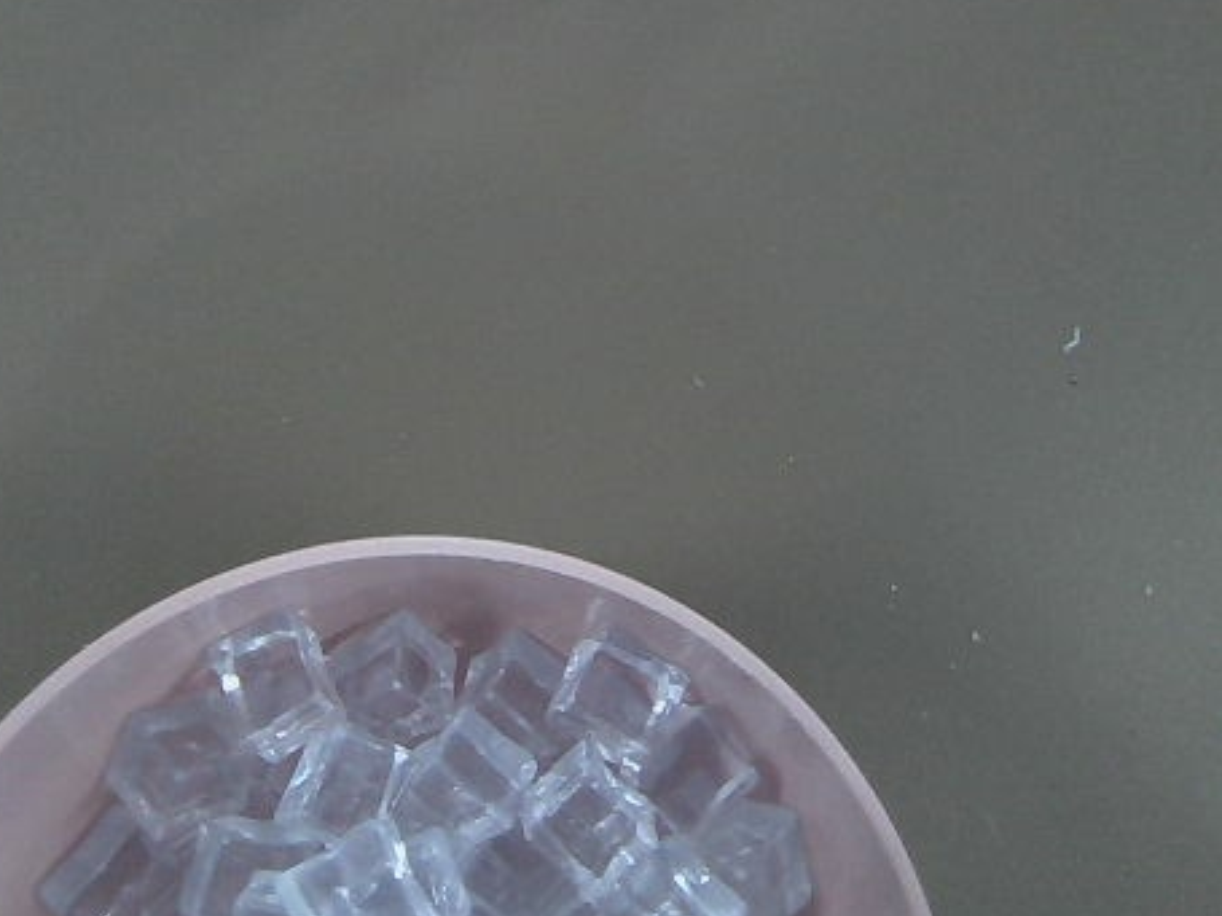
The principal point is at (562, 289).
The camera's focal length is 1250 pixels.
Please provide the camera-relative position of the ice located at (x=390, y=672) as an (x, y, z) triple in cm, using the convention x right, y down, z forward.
(-3.9, 8.7, 28.3)
